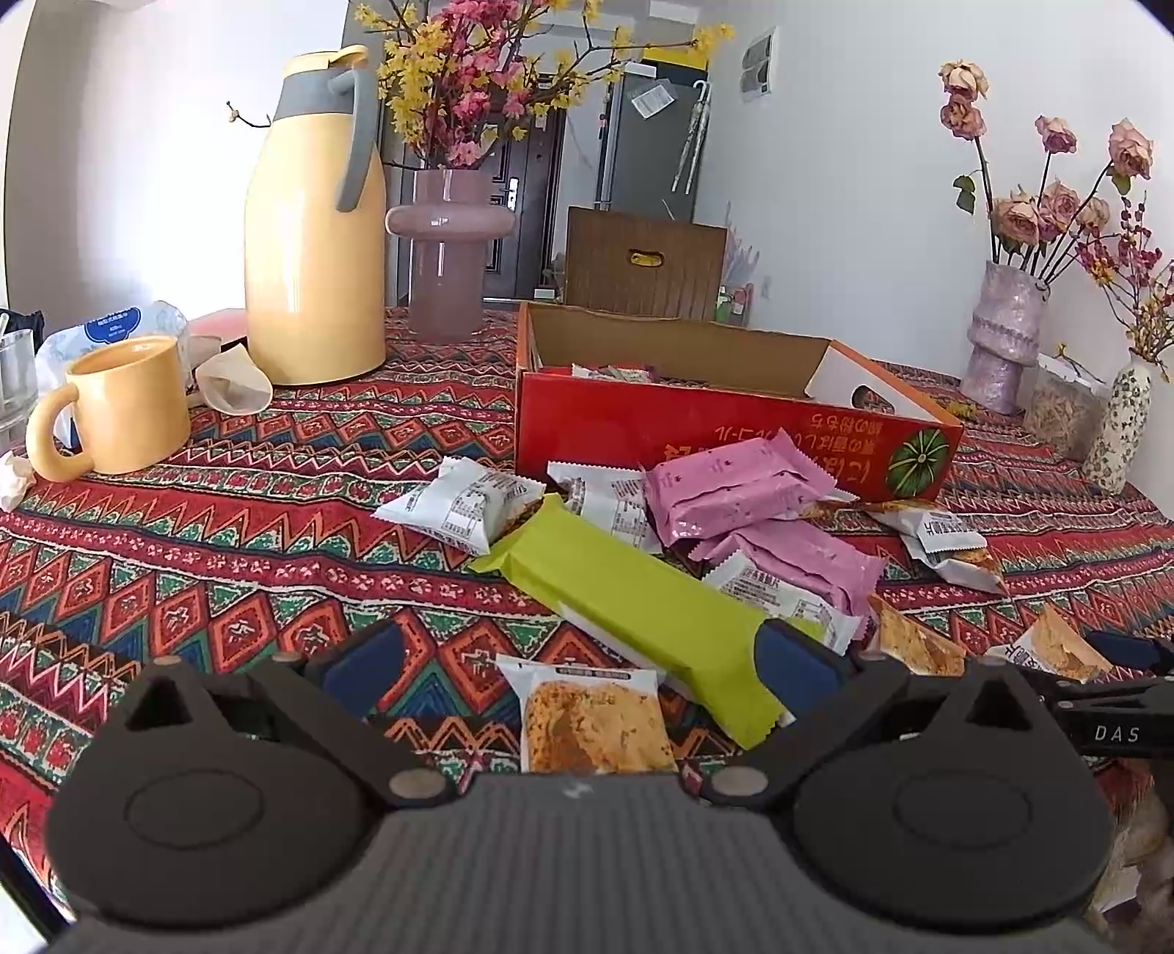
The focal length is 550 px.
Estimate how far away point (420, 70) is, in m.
0.376
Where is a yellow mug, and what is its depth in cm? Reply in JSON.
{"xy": [123, 406], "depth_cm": 26.6}
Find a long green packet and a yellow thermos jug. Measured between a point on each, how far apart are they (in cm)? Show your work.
Long green packet: pixel (644, 610), depth ≈ 20.9 cm
Yellow thermos jug: pixel (316, 241), depth ≈ 38.4 cm
Difference in the image plane ≈ 35.1 cm
Depth difference = 38.4 − 20.9 = 17.5 cm
Straight-line distance = √(difference in the image plane² + depth difference²) = √(35.1² + 17.5²) = 39.2 cm
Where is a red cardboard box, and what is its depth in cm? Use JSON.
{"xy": [705, 434], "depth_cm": 31.7}
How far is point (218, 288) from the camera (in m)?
2.342
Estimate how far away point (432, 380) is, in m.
0.477
